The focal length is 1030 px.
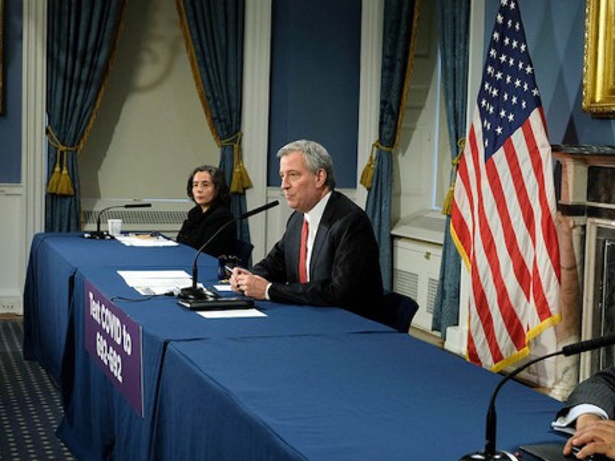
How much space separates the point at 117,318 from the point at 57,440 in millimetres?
1113

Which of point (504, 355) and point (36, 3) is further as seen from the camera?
point (36, 3)

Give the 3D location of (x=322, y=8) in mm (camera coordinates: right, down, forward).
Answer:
(110, -1652, 7664)

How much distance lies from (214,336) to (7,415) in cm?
202

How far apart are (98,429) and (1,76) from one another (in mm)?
4083

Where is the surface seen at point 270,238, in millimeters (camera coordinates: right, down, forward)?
(-277, 60, 7718)

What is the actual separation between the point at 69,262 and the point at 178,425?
7.29 feet

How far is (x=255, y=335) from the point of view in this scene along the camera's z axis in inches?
116

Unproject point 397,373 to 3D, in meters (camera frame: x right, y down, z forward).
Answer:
(0.21, 0.34, 2.44)

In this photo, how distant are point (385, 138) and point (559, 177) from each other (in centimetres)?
245

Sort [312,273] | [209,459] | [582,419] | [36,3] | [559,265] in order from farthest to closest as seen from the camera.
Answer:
1. [36,3]
2. [559,265]
3. [312,273]
4. [209,459]
5. [582,419]

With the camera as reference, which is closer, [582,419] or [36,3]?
[582,419]

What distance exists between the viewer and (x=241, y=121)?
7.57 metres

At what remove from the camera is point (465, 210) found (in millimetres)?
5224

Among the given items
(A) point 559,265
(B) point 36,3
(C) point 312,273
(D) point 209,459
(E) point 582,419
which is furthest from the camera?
(B) point 36,3

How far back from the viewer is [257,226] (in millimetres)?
7680

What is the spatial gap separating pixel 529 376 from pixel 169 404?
3.22 m

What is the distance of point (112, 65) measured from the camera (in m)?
7.32

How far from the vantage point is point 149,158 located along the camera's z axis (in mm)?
7575

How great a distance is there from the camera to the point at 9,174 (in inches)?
282

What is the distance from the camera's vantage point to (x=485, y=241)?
201 inches

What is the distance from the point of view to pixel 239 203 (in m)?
7.54
